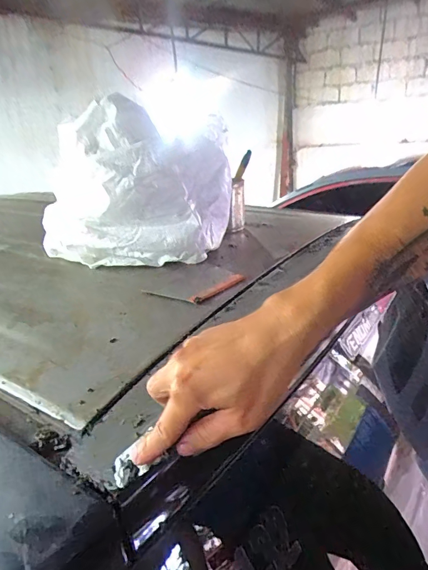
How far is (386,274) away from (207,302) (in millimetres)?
307

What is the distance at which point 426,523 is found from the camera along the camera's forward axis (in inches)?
41.75

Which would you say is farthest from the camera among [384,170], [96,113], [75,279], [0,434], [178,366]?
[384,170]

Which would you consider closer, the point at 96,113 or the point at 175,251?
the point at 96,113

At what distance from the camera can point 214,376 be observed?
268mm

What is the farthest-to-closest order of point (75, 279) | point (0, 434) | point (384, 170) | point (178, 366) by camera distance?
point (384, 170), point (75, 279), point (0, 434), point (178, 366)

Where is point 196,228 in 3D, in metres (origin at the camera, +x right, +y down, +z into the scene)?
(-0.030, -0.097, 0.677)

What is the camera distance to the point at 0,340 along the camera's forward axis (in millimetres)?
510

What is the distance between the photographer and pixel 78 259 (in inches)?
28.10

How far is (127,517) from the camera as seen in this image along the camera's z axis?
316 mm

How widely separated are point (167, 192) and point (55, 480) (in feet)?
1.48

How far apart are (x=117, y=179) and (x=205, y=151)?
169 mm

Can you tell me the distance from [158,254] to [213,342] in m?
0.42

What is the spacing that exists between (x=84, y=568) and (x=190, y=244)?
0.48 metres

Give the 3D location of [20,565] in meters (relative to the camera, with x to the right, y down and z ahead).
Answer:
(-0.140, 0.204, 0.288)

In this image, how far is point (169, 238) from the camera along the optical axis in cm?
67.5

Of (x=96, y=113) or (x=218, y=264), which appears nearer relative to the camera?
(x=96, y=113)

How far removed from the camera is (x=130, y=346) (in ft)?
1.58

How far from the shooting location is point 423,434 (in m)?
1.21

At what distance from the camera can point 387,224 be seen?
306 mm

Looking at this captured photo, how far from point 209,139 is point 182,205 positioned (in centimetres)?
12.9

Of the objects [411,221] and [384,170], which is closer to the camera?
[411,221]

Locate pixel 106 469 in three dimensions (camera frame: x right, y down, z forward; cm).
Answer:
(-9.0, 15.4, 33.1)
